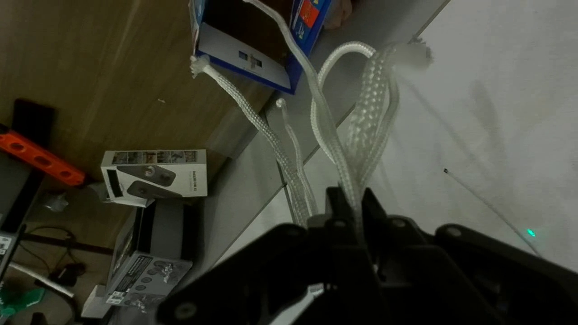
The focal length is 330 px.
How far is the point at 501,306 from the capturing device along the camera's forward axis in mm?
102

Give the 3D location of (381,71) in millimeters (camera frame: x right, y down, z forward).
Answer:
(45, -45, 164)

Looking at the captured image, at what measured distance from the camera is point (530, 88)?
330 millimetres

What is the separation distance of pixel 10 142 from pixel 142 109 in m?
0.265

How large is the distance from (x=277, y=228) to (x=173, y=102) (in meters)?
0.702

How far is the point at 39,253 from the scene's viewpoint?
3.203ft

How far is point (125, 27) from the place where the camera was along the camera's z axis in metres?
0.628

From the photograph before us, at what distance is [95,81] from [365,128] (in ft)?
2.284

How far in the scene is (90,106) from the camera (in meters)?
0.714

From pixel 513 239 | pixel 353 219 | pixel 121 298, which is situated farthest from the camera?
pixel 121 298

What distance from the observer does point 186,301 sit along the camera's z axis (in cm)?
8.6

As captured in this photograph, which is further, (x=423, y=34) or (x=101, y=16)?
(x=101, y=16)

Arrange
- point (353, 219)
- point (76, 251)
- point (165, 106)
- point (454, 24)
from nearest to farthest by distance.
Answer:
1. point (353, 219)
2. point (454, 24)
3. point (165, 106)
4. point (76, 251)

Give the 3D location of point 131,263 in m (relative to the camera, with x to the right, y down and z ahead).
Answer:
(-0.356, 0.223, 0.741)

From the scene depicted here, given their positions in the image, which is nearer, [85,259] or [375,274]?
[375,274]

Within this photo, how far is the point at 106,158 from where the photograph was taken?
2.523 feet

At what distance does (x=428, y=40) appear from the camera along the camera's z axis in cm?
46.7

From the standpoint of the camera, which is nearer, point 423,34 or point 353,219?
point 353,219

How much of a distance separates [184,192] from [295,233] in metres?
0.770

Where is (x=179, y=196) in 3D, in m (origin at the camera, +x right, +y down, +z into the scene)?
(-0.283, 0.083, 0.845)

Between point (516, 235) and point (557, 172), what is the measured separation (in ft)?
0.211

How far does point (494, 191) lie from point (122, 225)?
0.964 metres

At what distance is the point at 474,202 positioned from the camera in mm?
334
